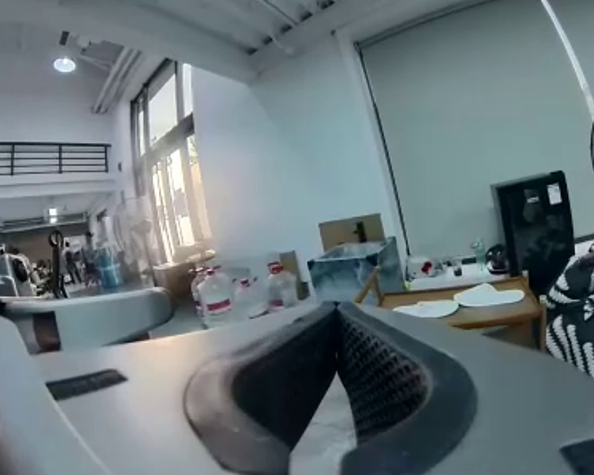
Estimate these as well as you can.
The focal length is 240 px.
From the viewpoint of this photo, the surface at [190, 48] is 1.73 m away.
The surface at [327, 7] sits 1.59 m from the camera.
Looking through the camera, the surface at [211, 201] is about 3.16 m away.
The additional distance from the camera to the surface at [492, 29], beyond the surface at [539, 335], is 0.49 m.
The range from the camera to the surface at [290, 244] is 2.48 m.
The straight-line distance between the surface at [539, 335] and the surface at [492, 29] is 2.23 m.
